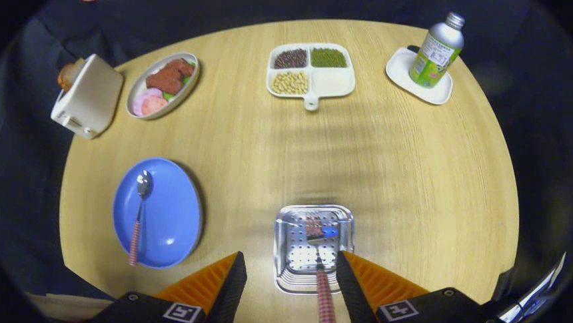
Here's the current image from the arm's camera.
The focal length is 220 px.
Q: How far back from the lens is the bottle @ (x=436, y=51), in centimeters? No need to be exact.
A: Close to 23 centimeters.
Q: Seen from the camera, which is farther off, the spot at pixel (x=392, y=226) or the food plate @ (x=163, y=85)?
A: It would be the food plate @ (x=163, y=85).
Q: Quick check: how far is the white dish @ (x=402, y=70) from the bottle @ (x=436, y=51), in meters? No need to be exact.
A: Best guess: 0.12 meters.
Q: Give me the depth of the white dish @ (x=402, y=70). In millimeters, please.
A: The depth is 350 millimeters.
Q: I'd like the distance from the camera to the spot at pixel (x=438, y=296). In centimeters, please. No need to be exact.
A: Looks like 6 centimeters.
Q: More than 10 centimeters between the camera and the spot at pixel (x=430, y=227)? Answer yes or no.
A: Yes.
